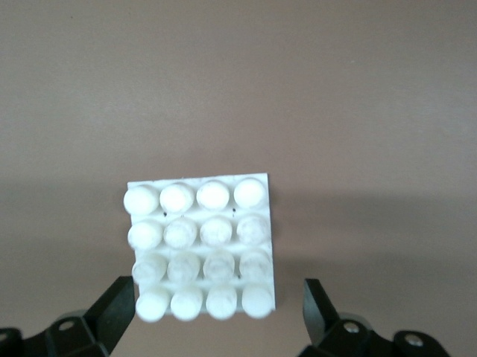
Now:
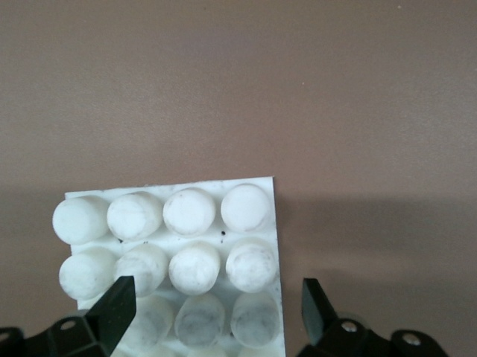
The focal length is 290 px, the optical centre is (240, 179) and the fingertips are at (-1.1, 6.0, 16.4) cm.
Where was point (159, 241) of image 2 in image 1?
[191, 215]
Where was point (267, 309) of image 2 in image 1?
[263, 257]
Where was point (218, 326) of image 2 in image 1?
[231, 269]
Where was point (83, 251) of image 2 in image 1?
[143, 220]
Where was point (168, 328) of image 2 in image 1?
[197, 272]
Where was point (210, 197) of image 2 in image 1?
[226, 186]
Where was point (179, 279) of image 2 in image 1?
[207, 238]
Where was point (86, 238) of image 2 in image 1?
[144, 212]
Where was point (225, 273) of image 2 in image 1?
[236, 235]
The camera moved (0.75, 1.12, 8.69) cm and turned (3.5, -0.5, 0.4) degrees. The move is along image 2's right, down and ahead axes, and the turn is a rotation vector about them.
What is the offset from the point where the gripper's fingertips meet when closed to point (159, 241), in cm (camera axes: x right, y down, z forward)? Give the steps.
Match in image 1: (191, 215)
Lens distortion: small
With the camera's turn undone = (191, 215) rotated by (-3.5, 0.5, -0.4) degrees = (193, 233)
Disparity in x = 193 - 159 = 34 px
Pixels from centre = 193 - 240 = -47 px
Depth = (focal length × move right - pixels from centre × move ahead) / disparity = (290 × 0.75 - (-47) × 8.69) / 34 = (217.5 - (-408.43)) / 34 = 625.93 / 34 = 18.4 cm
Right of the camera = (x - centre x) × depth / focal length = (159 - 240) × 18.4 / 290 = -5.1 cm
Down from the camera = (y - centre y) × depth / focal length = (241 - 179) × 18.4 / 290 = 3.9 cm
From the fingertips = (right, down, depth) - fingertips = (-5.1, 3.9, 18.4) - (-1.1, 6.0, 16.4) = (-4.0, -2.1, 2.0) cm
Between the fingers? no
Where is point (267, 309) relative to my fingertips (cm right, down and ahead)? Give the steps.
Match in image 1: (263, 257)
Lens distortion: small
With the camera's turn undone = (263, 257) rotated by (-3.5, 0.5, -0.4) degrees = (267, 276)
Disparity in y = 276 - 309 = -33 px
Pixels from centre = 276 - 179 = 97 px
Depth = (focal length × move down - pixels from centre × move ahead) / disparity = (290 × 1.12 - 97 × 8.69) / (-33) = (324.8 - 842.93) / (-33) = -518.13 / (-33) = 15.7 cm
Right of the camera = (x - centre x) × depth / focal length = (267 - 240) × 15.7 / 290 = 1.5 cm
Down from the camera = (y - centre y) × depth / focal length = (309 - 179) × 15.7 / 290 = 7.0 cm
From the fingertips = (right, down, depth) - fingertips = (1.5, 7.0, 15.7) - (-1.1, 6.0, 16.4) = (2.6, 1.0, -0.7) cm
Between the fingers? maybe
